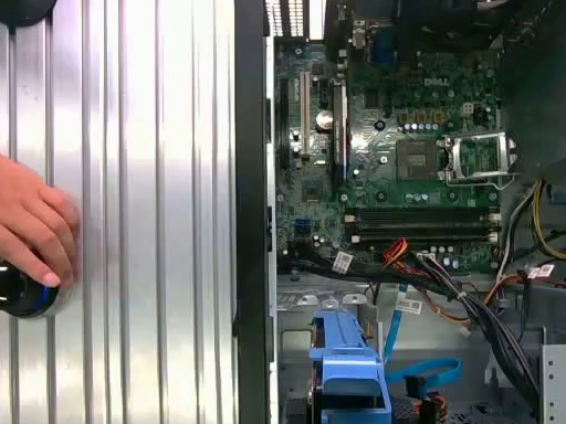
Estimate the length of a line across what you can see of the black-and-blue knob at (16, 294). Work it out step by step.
Real size ≈ 4.1 cm
Edge pixels: (8, 313), (26, 275)
Size in pixels = √((26 - 8)² + (313 - 275)²) = 42 px
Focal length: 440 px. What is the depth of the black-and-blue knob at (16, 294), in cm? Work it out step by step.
Depth = focal length · real size / size in pixels = 440 · 4.1 / 42 = 43.0 cm
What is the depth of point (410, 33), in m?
0.405
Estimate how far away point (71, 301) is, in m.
0.470
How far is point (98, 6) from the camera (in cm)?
47.4
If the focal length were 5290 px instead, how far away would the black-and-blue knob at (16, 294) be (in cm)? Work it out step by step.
Depth = focal length · real size / size in pixels = 5290 · 4.1 / 42 = 516.4 cm
